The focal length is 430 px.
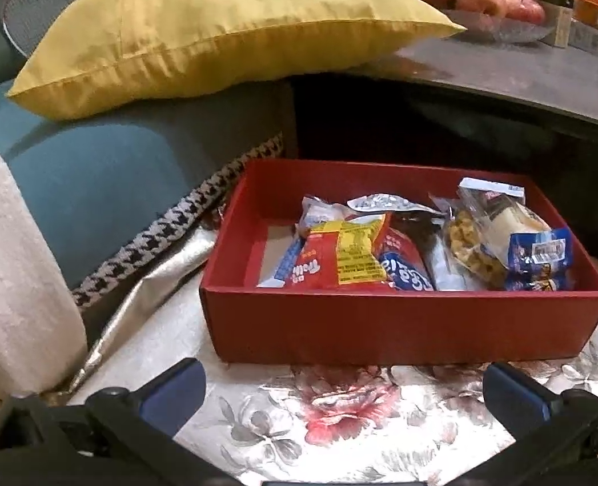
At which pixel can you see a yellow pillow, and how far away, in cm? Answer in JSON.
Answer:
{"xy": [227, 34], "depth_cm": 30.7}

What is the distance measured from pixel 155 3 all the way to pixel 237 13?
3.12 inches

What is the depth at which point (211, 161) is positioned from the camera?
386 mm

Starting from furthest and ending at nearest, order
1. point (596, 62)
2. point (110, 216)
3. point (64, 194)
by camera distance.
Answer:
1. point (596, 62)
2. point (110, 216)
3. point (64, 194)

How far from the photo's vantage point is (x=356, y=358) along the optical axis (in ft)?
0.929

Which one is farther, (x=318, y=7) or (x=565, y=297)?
(x=318, y=7)

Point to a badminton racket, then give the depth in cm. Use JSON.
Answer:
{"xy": [27, 5], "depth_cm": 60.4}

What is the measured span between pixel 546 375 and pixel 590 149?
216 millimetres

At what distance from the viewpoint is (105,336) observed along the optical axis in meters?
0.307

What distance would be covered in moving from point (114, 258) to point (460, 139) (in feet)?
1.103

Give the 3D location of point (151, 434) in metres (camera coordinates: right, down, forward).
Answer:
(-0.031, 0.038, 0.076)

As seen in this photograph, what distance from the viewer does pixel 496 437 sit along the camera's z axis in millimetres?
233

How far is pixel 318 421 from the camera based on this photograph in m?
0.256

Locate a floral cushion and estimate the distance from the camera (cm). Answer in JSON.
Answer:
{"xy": [341, 417], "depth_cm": 25.8}

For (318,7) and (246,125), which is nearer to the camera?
(318,7)

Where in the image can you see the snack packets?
[421, 245]

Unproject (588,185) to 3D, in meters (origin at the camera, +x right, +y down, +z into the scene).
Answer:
(0.282, -0.061, 0.346)

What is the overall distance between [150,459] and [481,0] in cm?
65.8

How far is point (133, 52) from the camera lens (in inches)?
12.00

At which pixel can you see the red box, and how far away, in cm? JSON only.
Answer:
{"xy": [398, 320], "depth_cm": 25.9}

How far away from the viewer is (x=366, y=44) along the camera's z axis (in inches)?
13.80

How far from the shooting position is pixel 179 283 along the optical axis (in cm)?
36.2
